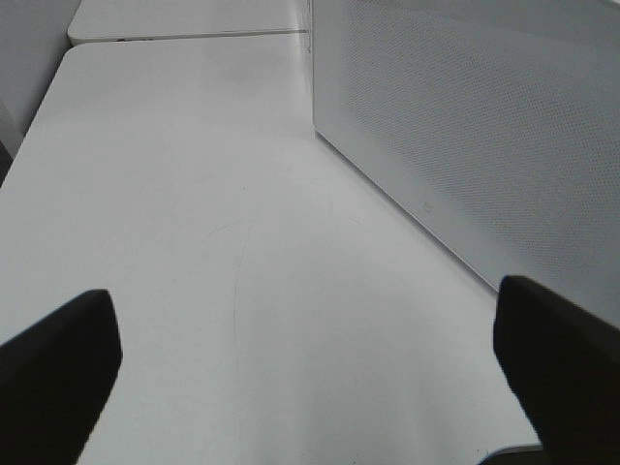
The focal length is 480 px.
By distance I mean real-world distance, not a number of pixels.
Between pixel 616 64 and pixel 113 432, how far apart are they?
382 mm

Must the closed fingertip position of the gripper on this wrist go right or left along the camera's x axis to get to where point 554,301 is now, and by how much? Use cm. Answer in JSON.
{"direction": "right", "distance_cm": 5.3}

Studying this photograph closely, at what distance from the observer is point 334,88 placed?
467 millimetres

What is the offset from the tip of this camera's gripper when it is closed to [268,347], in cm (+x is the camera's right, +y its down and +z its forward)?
(-3.1, 7.6, 25.7)

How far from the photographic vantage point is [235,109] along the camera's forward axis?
578mm

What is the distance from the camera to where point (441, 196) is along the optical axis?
400mm

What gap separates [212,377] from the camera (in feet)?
1.194

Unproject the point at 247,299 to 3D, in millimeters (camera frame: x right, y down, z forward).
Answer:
(-52, 75, 407)

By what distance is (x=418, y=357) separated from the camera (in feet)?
1.213

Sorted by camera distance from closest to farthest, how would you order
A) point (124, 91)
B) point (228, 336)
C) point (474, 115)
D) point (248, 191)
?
point (474, 115) → point (228, 336) → point (248, 191) → point (124, 91)

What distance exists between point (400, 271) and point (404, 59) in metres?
0.178

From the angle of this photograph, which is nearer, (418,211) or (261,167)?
(418,211)

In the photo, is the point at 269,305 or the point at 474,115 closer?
the point at 474,115

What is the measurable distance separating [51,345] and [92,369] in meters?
0.018

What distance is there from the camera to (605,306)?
30.4 centimetres

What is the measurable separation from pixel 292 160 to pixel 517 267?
0.835 feet

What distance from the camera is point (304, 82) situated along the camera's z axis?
609 millimetres

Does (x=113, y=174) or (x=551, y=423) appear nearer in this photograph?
(x=551, y=423)

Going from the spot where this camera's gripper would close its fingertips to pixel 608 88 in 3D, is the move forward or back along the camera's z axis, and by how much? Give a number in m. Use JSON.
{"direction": "forward", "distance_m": 0.124}

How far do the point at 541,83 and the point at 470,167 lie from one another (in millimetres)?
89

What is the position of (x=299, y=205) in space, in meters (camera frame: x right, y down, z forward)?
(-0.008, -0.005, 0.474)

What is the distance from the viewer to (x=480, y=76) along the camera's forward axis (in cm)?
31.1

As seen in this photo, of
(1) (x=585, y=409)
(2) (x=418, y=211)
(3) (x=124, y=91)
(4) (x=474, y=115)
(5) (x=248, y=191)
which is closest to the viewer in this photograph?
(1) (x=585, y=409)

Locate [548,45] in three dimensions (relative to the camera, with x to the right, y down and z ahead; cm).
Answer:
(13.1, -9.0, 26.2)

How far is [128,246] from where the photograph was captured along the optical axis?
0.448 meters

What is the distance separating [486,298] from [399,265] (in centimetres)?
7.6

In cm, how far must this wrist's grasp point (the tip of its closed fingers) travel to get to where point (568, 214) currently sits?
24.3
